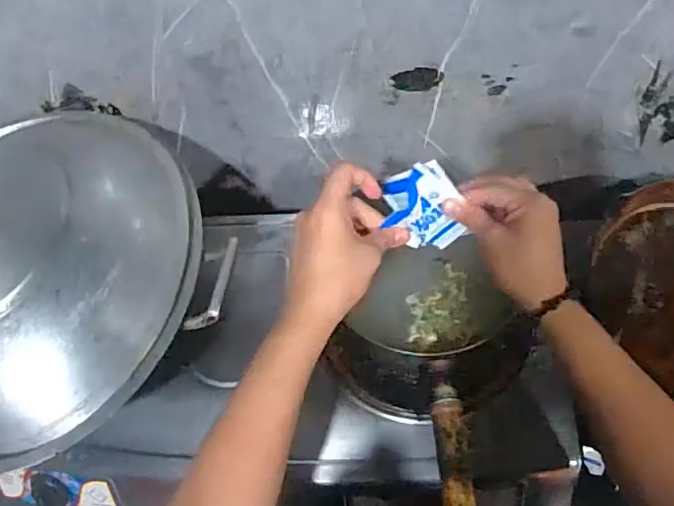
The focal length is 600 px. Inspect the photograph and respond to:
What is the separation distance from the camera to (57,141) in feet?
2.00

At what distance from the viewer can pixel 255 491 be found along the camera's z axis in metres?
0.38

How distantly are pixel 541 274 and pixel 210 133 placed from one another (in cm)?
44.9

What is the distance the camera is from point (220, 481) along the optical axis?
14.60 inches

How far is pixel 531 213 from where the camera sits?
44.1cm

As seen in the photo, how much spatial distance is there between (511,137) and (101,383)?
53.7cm

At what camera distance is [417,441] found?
561 millimetres

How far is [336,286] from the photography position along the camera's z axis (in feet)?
1.44

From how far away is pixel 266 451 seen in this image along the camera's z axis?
395 millimetres

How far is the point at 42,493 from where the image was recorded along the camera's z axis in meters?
0.58

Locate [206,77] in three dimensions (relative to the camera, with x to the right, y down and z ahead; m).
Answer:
(-0.146, -0.191, 0.636)

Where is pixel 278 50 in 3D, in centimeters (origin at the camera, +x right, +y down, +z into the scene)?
(-6.3, -20.9, 60.1)

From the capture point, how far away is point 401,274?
59.2 cm

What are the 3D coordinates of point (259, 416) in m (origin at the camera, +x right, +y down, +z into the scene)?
(-0.053, 0.112, 0.398)
